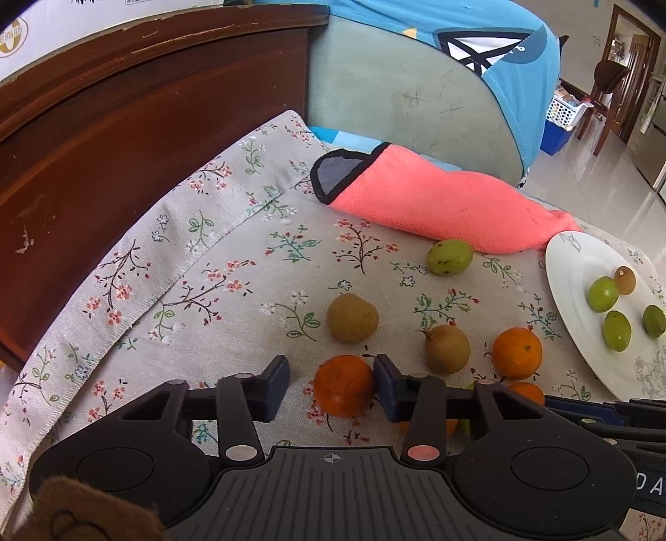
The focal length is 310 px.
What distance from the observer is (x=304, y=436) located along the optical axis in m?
0.148

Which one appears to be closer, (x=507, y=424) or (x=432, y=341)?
(x=507, y=424)

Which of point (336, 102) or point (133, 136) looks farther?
point (336, 102)

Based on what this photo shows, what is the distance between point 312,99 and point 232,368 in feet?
1.263

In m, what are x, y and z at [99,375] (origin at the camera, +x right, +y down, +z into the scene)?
(-0.154, 0.057, 0.156)

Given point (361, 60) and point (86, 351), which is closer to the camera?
point (86, 351)

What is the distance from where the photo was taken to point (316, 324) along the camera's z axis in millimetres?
190

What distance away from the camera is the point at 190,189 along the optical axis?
22.3cm

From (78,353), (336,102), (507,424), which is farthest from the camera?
(336,102)

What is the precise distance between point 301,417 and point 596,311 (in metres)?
0.262

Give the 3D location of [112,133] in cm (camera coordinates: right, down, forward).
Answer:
(-15.0, -10.5, 15.2)

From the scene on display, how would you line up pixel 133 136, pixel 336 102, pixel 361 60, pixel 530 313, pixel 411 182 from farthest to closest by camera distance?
pixel 336 102, pixel 361 60, pixel 411 182, pixel 530 313, pixel 133 136

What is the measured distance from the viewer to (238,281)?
209 mm

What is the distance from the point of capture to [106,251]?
0.607ft

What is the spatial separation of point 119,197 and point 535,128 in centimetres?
43.4

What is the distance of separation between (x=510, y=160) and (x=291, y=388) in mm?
370

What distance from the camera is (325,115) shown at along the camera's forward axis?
39.8cm

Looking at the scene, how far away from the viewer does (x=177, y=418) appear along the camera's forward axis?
73 millimetres

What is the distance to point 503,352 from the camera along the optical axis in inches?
6.43

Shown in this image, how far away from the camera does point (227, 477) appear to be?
52 millimetres

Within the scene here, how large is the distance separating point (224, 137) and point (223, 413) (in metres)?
0.268

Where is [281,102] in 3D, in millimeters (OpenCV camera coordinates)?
(-64, -223, 322)

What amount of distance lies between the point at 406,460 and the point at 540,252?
0.917ft
